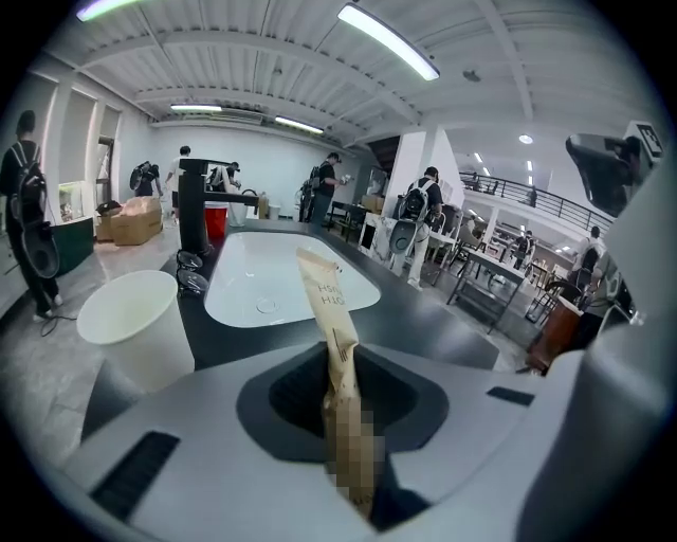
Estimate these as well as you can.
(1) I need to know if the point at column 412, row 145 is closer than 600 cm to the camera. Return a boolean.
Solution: true
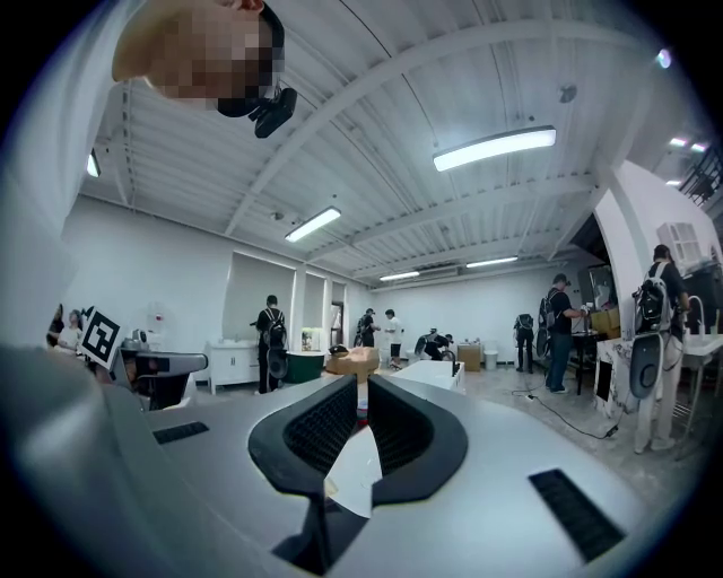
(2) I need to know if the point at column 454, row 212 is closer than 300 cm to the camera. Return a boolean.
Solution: true
